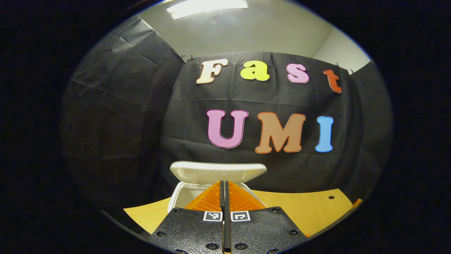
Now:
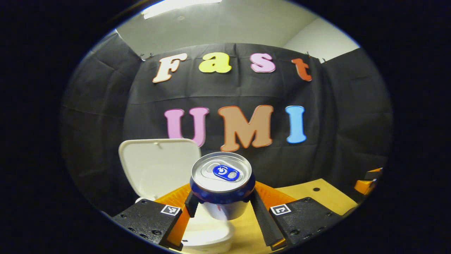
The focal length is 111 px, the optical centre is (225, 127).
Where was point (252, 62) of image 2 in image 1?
[288, 73]
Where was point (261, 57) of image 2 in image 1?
[296, 68]
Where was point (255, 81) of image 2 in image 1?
[291, 90]
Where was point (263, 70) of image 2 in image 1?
[298, 80]
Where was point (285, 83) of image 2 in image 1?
[318, 94]
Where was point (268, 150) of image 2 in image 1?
[297, 156]
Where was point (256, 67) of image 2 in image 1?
[292, 78]
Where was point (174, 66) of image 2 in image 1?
[217, 70]
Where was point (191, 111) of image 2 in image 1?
[232, 113]
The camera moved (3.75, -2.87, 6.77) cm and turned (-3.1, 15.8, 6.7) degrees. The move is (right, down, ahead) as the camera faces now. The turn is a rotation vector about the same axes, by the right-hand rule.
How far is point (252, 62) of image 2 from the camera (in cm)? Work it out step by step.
In image 1: (288, 73)
Lens distortion: too large to triangulate
Depth by eye ≈ 63.0 cm
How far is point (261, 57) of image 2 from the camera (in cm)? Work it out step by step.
In image 1: (296, 68)
Lens distortion: too large to triangulate
Depth by eye ≈ 62.1 cm
